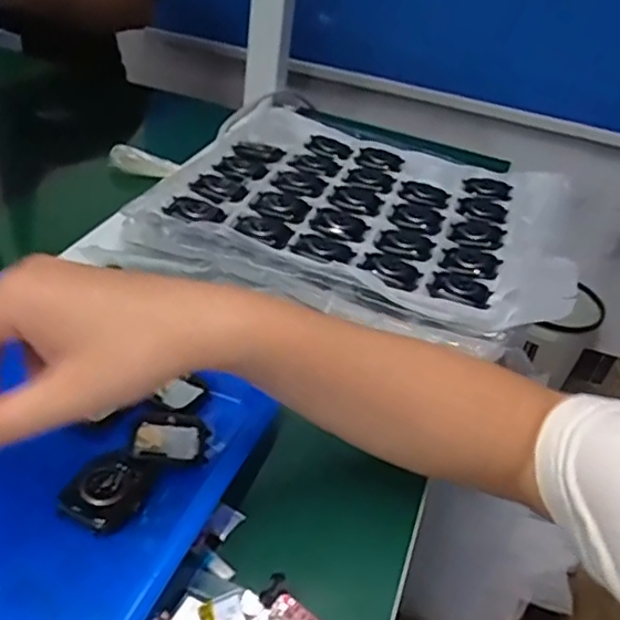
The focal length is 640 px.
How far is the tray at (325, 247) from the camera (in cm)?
55.4
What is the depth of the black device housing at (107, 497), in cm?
33.3
